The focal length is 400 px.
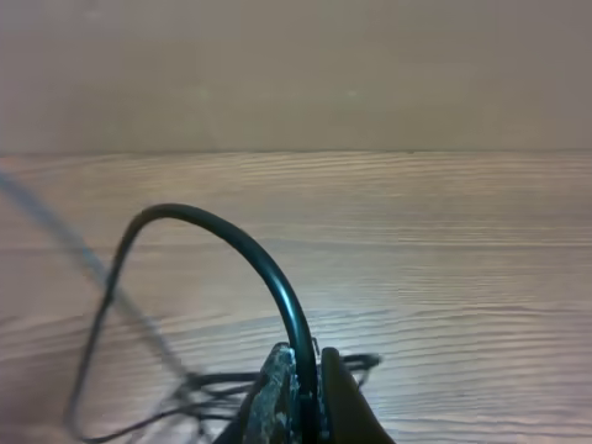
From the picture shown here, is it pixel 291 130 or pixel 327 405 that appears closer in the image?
pixel 327 405

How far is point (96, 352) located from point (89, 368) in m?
0.018

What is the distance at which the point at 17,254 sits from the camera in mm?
547

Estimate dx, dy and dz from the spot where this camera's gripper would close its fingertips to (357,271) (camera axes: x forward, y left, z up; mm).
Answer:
(421, -75, -30)

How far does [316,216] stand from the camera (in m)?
0.563

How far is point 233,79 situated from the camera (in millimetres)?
518

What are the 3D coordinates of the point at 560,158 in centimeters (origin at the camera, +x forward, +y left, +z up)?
(60.5, -41.7, 10.0)

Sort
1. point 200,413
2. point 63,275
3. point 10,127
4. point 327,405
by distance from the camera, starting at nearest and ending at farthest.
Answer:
1. point 327,405
2. point 200,413
3. point 63,275
4. point 10,127

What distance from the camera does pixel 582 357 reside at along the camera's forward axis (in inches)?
17.67

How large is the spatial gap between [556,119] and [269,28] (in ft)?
1.406

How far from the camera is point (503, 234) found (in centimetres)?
53.7

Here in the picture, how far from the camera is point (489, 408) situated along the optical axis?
42.5cm

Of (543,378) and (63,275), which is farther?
(63,275)

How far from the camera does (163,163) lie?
2.041ft

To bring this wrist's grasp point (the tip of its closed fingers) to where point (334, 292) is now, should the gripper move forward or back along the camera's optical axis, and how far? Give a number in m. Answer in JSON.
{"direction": "forward", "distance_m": 0.408}

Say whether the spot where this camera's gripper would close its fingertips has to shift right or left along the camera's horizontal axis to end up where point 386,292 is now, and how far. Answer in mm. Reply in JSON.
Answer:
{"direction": "right", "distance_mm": 110}

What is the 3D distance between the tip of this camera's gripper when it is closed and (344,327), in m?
0.398

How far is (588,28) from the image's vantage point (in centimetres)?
44.3

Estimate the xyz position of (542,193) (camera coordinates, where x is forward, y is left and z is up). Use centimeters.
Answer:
(57.2, -36.5, 4.3)

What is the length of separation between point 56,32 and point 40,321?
0.341 m

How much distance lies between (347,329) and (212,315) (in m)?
0.164

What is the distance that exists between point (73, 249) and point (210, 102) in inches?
10.63

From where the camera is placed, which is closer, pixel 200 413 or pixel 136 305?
pixel 200 413

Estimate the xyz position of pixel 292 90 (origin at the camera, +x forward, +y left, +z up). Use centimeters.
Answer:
(53.0, 0.3, 17.4)

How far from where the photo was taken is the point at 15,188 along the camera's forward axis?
60.6 cm

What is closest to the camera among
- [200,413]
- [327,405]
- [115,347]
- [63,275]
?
[327,405]

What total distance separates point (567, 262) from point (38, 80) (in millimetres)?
731
